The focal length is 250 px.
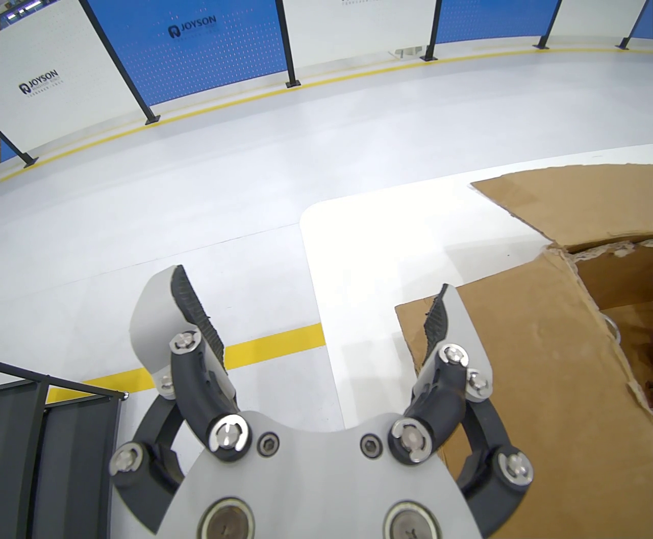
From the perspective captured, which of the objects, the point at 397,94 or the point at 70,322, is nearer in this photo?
the point at 70,322

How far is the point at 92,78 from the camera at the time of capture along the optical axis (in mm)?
1890

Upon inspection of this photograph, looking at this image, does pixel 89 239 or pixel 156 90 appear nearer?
pixel 89 239

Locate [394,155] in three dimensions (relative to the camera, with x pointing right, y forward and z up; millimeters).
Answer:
(497, 1536, 744)

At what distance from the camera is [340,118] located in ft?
6.060

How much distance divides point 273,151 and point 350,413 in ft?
5.890

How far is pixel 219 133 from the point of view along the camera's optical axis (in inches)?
76.05

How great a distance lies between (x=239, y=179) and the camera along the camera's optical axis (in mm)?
1584

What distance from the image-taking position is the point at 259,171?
1.606m

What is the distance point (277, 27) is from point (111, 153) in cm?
175.5

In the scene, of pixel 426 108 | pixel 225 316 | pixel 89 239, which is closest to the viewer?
pixel 225 316

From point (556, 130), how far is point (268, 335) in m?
2.287

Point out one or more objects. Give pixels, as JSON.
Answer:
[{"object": "dark rack", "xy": [47, 424]}]

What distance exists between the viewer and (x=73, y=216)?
1592mm

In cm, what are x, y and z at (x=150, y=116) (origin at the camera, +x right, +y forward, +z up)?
(-157.8, 222.7, 149.9)

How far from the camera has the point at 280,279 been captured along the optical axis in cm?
115.2

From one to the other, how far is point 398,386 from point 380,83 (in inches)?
102.75

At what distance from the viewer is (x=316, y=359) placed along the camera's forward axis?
952 millimetres
